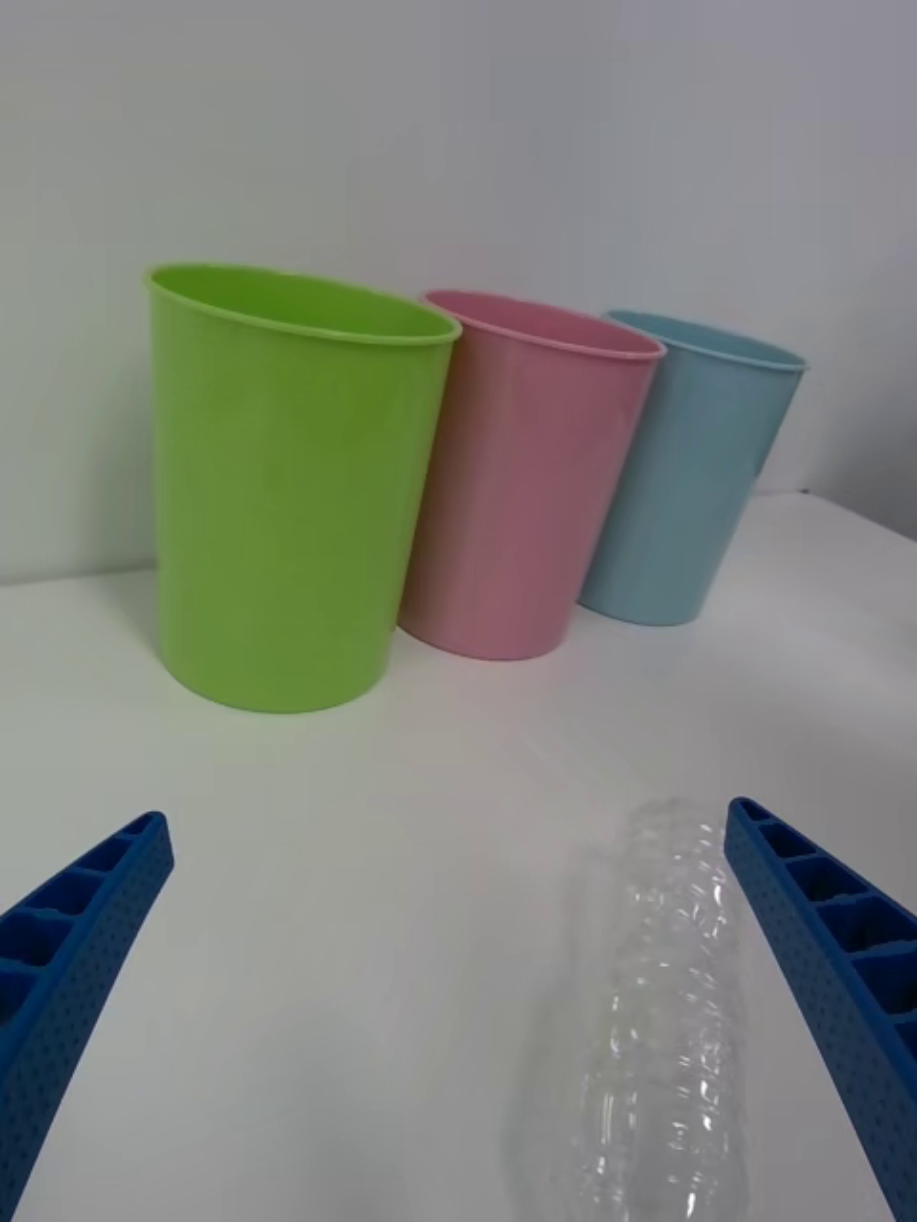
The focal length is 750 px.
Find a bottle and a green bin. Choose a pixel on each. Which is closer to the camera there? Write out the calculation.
Bottle: at (660, 1032), depth ≈ 29.1 cm
Green bin: at (287, 485), depth ≈ 37.4 cm
Compare the depths: 29.1 < 37.4
Closer to the camera: bottle
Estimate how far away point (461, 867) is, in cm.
37.3
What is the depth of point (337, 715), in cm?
46.0
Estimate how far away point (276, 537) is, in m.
0.388
